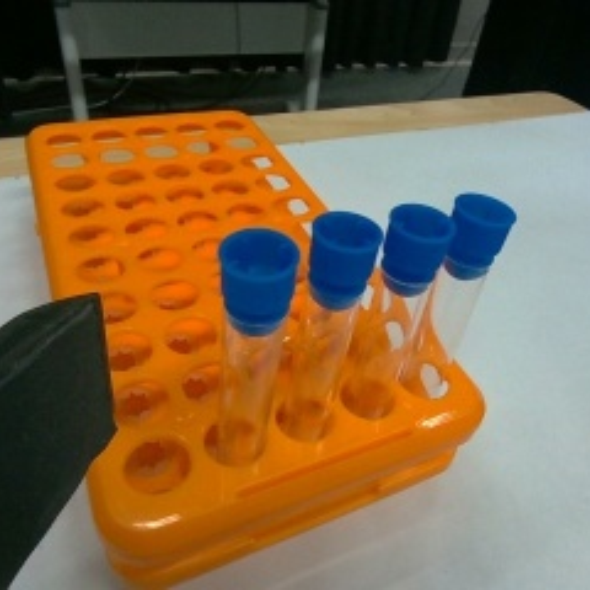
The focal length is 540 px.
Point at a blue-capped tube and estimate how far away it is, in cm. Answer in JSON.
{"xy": [256, 251], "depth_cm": 10.9}
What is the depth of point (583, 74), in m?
1.18
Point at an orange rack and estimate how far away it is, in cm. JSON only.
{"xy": [151, 183], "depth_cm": 25.5}
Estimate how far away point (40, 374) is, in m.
0.07
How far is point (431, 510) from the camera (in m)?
0.20
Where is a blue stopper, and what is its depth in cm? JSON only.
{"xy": [419, 237], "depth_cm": 12.6}
